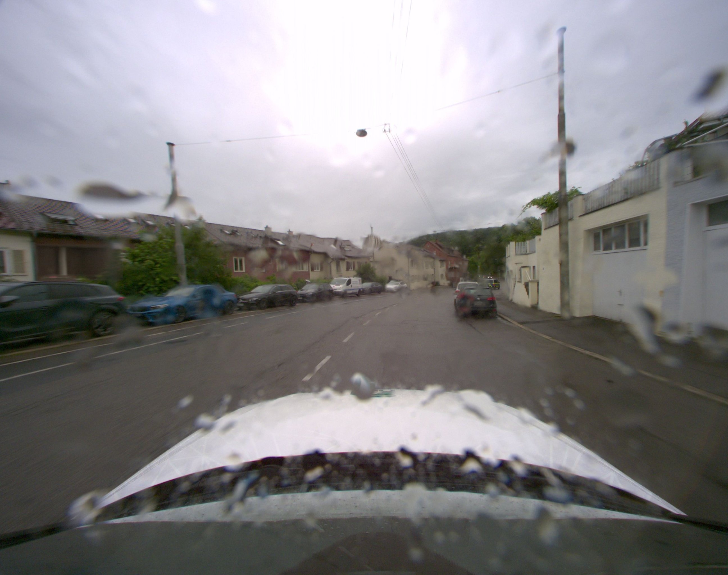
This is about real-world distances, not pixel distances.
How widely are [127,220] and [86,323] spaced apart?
61.3ft

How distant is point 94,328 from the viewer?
7.62m

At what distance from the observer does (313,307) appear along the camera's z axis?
58.0 feet

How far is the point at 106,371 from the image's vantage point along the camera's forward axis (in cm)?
485

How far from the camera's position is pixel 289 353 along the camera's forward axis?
6081 millimetres

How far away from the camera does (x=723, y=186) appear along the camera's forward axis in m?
5.37

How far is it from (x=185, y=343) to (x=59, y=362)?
2203mm

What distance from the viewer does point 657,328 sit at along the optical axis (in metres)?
6.78

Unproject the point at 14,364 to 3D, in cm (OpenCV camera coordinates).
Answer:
(-719, 158, 552)

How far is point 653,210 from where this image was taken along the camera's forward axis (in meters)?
6.94

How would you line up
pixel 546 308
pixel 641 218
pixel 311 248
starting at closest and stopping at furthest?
1. pixel 641 218
2. pixel 546 308
3. pixel 311 248

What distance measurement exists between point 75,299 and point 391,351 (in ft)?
28.0

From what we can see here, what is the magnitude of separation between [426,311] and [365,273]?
74.1ft

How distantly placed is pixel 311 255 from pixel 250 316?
919 inches

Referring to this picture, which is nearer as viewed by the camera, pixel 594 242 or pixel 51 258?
pixel 594 242

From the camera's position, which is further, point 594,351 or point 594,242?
point 594,242

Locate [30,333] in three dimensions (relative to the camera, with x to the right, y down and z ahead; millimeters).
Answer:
(-7871, 1100, 6337)

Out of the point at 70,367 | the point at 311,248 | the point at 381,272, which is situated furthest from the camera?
the point at 381,272

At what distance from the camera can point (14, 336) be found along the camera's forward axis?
604cm

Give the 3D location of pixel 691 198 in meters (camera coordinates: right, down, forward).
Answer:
(7.06, -1.89, 5.96)

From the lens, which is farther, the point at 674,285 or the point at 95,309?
the point at 95,309

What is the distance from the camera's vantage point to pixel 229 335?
8184 millimetres

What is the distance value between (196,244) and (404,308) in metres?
13.0
